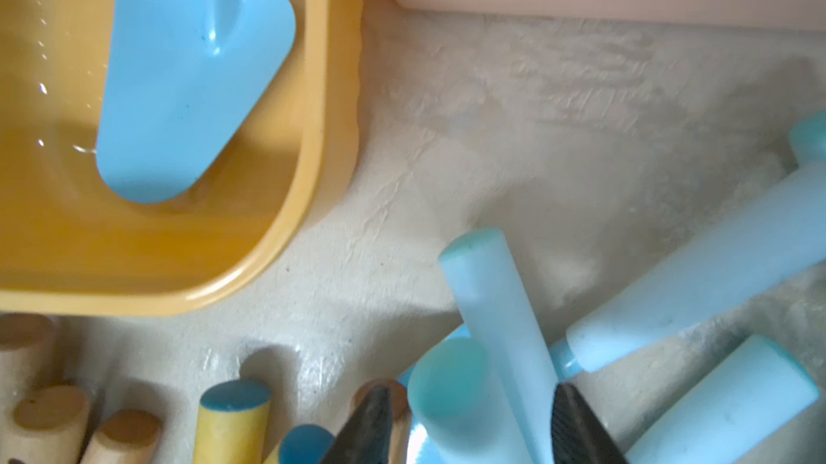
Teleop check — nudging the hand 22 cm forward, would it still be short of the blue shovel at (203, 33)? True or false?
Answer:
false
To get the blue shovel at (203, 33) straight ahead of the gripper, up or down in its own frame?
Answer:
up
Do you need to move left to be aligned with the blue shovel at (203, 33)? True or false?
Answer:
true
